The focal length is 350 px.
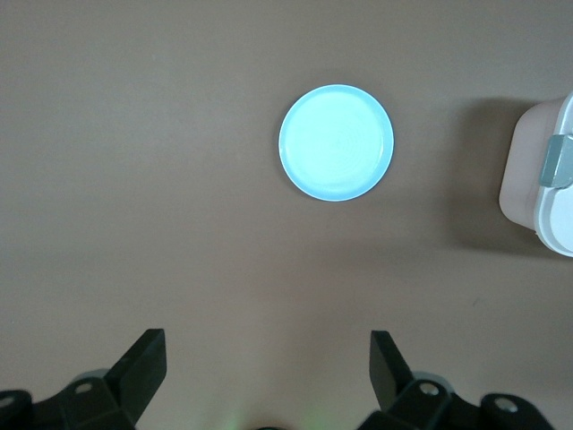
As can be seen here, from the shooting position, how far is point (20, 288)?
635mm

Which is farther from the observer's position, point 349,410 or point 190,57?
point 349,410

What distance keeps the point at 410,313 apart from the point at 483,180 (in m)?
0.266

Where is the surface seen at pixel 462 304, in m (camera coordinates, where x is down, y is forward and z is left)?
(0.155, 0.630, -0.316)

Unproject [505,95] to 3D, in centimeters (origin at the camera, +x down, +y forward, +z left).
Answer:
(-20.2, 56.1, -35.3)

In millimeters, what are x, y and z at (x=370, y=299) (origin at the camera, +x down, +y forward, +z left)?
(147, 630, -147)

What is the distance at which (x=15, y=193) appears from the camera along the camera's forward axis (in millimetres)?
602

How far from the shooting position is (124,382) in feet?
0.378

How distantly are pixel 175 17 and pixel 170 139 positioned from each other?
19.0 cm

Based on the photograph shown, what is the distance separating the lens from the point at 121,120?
57.7cm

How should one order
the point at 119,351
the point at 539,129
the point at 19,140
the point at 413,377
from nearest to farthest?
the point at 413,377 < the point at 539,129 < the point at 19,140 < the point at 119,351

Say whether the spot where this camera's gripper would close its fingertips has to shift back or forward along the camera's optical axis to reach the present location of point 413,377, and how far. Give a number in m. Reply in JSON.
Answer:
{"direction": "back", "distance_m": 0.046}

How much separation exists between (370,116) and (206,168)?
286mm

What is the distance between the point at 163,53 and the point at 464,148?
519 millimetres

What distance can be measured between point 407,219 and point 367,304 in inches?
6.64

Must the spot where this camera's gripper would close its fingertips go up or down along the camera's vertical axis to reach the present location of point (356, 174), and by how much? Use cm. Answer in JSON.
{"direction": "up", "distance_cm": 13.7}

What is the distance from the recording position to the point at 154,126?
579 mm

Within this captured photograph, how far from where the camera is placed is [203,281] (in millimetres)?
628

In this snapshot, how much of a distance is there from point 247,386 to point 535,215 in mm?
563

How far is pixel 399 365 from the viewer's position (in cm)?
12.0

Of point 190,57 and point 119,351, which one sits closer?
point 190,57

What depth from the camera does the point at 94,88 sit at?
0.568 meters

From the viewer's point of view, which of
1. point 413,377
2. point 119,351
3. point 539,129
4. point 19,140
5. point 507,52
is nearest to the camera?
point 413,377

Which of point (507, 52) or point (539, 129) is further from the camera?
point (507, 52)

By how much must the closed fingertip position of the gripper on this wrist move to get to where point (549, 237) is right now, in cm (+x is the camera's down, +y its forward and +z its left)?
(-3.8, 28.7, -35.1)

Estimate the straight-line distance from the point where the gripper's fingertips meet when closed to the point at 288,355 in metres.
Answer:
0.526

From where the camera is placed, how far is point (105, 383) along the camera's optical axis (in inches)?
4.27
